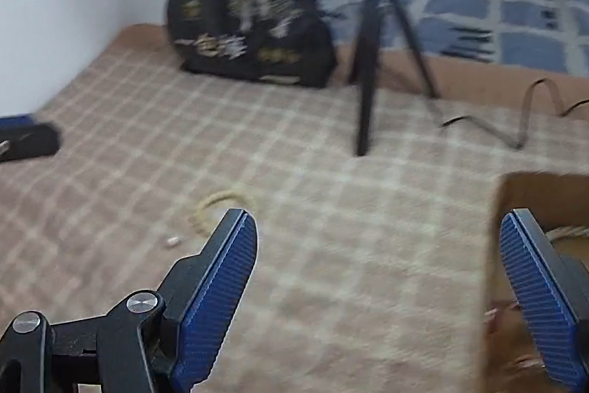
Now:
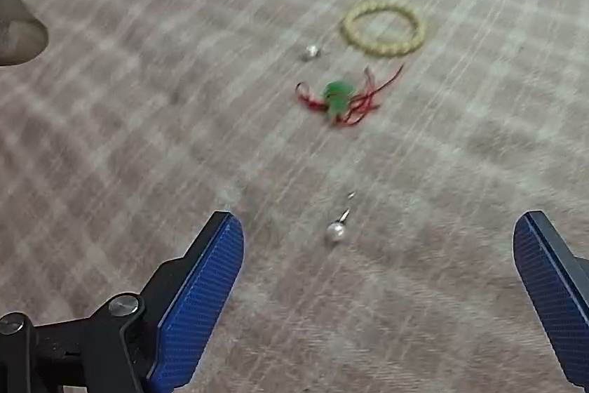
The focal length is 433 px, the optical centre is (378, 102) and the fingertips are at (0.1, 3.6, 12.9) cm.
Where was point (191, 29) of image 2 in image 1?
[90, 223]
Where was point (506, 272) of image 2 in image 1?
out of view
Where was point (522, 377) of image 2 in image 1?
out of view
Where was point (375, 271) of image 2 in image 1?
out of view
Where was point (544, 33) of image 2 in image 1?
[351, 202]
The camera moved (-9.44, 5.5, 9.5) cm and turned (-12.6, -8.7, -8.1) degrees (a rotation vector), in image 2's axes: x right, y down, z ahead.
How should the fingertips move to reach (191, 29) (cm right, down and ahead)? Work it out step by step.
In image 1: (90, 223)
Lens distortion: too large to triangulate
Depth by eye ≈ 30.6 cm
Right of the camera ≈ -14.3 cm
Down from the camera ≈ -5.5 cm
Offset = (right, down, depth) - fingertips = (-14.3, -5.5, 30.6) - (0.1, 3.6, 12.9) = (-14.4, -9.1, 17.7) cm
Would the fingertips close on that exact spot? no
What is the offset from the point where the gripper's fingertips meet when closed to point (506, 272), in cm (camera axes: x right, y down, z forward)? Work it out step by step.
In image 1: out of view, so can't triangulate
Depth by eye ≈ 18.6 cm
Right of the camera ≈ 6.0 cm
Down from the camera ≈ 8.0 cm
Offset = (right, down, depth) - fingertips = (6.0, 8.0, 18.6) - (0.1, 3.6, 12.9) = (5.9, 4.4, 5.7) cm
Would the fingertips close on that exact spot? no
